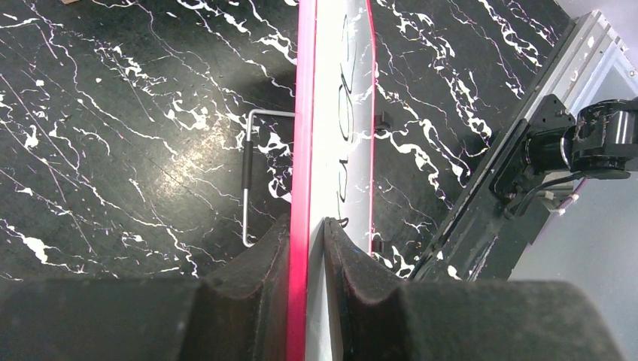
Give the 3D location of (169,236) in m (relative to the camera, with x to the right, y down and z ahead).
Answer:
(-0.147, 0.054, 0.331)

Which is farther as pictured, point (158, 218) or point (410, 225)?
point (410, 225)

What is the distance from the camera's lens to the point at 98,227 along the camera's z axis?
312 mm

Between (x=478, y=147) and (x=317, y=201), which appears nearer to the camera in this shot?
(x=317, y=201)

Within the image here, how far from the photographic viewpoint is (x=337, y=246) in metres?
0.103

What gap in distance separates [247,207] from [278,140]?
0.083 metres

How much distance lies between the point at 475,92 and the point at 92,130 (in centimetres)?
48.1

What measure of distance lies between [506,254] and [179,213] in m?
0.447

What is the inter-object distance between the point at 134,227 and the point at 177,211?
4.3cm

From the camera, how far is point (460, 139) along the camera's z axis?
45.3cm

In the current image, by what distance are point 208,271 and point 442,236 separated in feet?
0.990

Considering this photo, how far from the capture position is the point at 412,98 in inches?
17.02

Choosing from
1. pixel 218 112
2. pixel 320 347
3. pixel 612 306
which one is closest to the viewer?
pixel 320 347

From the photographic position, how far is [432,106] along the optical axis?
44.2 centimetres

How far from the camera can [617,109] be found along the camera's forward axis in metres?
0.364

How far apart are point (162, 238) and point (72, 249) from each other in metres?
0.079

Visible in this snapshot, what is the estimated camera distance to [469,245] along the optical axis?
45.0cm

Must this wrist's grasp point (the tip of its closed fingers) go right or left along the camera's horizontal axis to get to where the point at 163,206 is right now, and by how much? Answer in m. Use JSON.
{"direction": "left", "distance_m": 0.150}

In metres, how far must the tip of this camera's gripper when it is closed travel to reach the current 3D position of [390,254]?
0.289

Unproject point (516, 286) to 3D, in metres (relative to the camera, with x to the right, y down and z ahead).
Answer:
(0.021, 0.011, 0.033)

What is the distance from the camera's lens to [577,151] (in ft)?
1.280

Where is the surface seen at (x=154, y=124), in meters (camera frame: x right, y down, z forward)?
(-0.163, -0.061, 0.332)

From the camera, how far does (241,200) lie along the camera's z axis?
1.165ft

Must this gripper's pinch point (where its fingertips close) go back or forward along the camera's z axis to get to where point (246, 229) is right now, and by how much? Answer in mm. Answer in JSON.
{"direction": "forward", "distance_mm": 205}

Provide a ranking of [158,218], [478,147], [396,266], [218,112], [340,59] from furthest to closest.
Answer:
[478,147] > [396,266] > [218,112] > [158,218] > [340,59]

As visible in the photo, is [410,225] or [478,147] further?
[478,147]

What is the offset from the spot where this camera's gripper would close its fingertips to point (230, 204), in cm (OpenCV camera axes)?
(-8.7, 0.5, 20.2)
